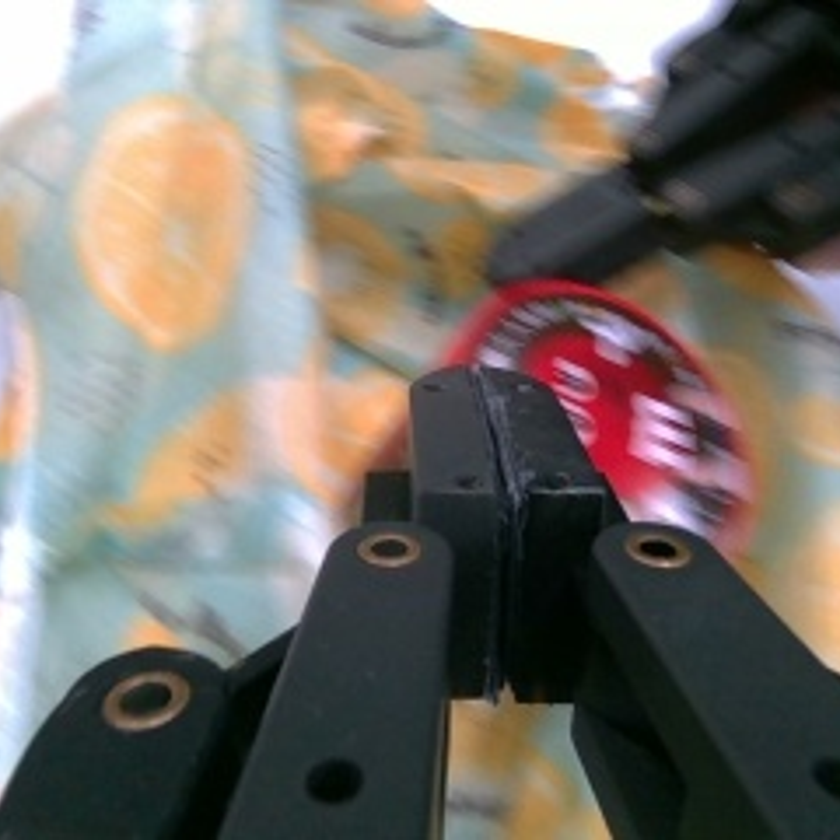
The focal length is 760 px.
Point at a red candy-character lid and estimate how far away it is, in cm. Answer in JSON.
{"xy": [635, 411], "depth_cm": 14.3}
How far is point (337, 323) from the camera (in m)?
0.209
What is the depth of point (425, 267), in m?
0.204
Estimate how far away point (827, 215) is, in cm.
15.3
